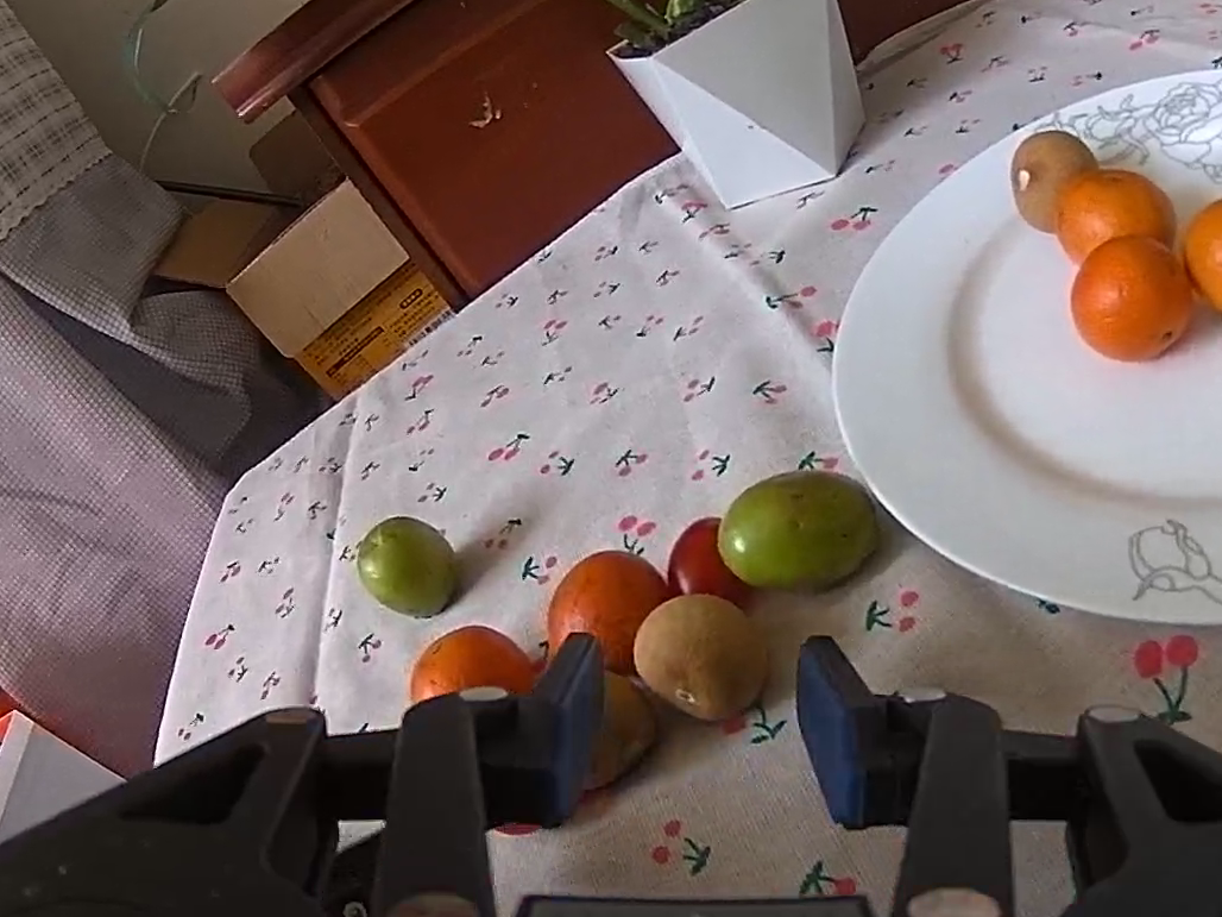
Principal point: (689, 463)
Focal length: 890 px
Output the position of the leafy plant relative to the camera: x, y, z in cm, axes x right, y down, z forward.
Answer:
(2.7, -13.8, 32.7)
